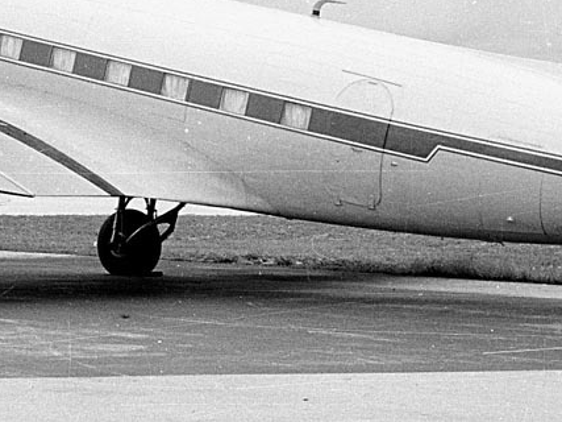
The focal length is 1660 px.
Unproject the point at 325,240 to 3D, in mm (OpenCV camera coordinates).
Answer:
(946, 627, 35080)

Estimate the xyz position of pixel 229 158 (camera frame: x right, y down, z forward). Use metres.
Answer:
(-0.64, -0.65, 20.90)

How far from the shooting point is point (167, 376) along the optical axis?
13913mm

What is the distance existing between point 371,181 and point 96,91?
445 centimetres

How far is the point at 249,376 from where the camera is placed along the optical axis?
1389cm

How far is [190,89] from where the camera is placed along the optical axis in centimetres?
2123

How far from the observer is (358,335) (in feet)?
56.1

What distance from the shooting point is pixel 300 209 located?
2056cm

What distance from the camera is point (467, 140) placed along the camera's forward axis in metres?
18.9

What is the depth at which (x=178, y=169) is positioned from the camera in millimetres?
21356

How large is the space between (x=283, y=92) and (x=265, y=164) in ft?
3.02

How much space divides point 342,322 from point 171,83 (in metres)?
4.65

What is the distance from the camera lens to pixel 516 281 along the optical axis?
24.3 metres

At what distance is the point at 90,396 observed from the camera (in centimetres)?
1271

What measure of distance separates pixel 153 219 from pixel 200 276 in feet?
3.73

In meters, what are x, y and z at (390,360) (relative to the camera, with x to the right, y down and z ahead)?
(0.99, 1.36, 15.08)

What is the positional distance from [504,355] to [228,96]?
6.62 m
